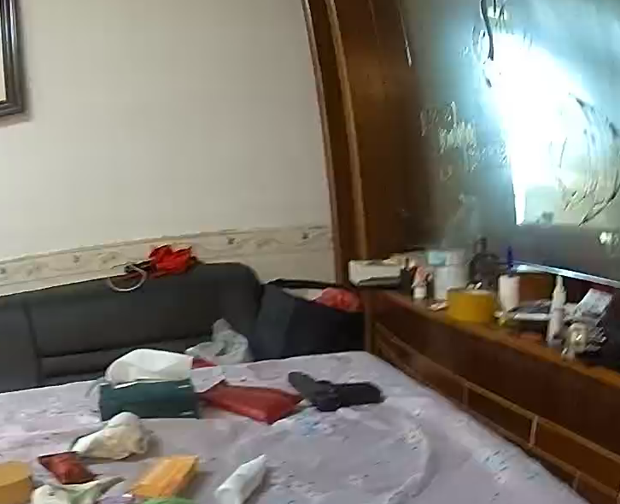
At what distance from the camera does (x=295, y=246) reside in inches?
84.42

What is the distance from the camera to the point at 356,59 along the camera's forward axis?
165.0 cm

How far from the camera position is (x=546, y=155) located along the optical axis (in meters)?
1.009

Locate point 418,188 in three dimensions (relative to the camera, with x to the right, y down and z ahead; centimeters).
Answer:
(33.1, -20.4, 157.7)

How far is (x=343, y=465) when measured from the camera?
588mm

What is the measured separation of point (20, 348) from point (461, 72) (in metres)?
1.626

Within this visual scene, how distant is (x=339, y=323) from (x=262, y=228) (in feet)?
2.047

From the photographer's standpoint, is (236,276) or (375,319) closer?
(375,319)

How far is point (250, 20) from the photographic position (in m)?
2.076

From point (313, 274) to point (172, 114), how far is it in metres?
0.850

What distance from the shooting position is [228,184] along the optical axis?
6.819ft

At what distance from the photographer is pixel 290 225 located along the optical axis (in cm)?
214.9

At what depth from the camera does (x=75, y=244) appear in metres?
1.902

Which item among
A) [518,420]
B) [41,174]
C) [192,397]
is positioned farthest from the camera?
[41,174]

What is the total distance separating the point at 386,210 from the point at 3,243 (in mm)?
1431

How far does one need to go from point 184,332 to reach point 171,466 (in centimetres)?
126.7

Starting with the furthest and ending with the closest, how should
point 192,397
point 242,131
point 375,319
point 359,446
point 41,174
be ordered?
point 242,131, point 41,174, point 375,319, point 192,397, point 359,446

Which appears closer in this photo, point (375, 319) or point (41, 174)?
point (375, 319)

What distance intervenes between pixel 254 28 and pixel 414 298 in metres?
1.395

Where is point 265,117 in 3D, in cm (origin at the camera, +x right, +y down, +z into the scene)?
(-15.4, -55.3, 210.8)

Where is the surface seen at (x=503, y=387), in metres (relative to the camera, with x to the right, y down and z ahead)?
(0.362, 0.217, 0.897)

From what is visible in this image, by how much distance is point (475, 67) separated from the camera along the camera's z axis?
47.53 inches

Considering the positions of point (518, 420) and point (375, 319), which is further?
point (375, 319)
